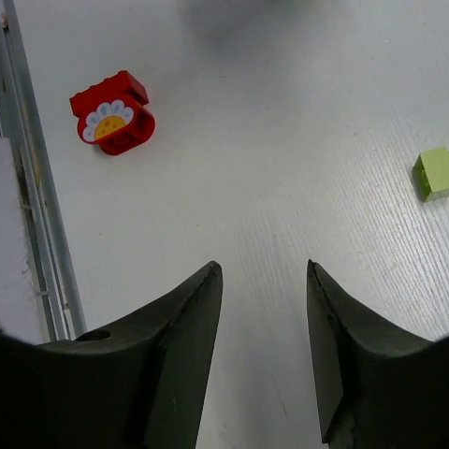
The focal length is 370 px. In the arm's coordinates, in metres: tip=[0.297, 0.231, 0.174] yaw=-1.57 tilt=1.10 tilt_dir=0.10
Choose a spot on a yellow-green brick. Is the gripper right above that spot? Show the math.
Yellow-green brick: at (438, 178)
Going straight down, the gripper lands at: (307, 287)
Offset right in the picture ≈ 0.100 m
Offset up in the picture ≈ 0.077 m
Picture right, in the arm's axes = (cos(yaw), sin(yaw)) = (cos(-1.57), sin(-1.57)) = (0.001, -1.000)
Picture up, in the arm's axes = (-sin(yaw), cos(yaw)) = (1.000, 0.001)
Move = offset right × picture right + offset up × picture up = 0.100 × (0.001, -1.000) + 0.077 × (1.000, 0.001) = (0.077, -0.100) m
Goal = tip + move = (0.297, 0.231) + (0.077, -0.100) = (0.374, 0.131) m
Length of the move = √(0.077² + (-0.100)²) = 0.126 m
Lined up (within 0.02 m)? 0.126 ≥ 0.02, so no
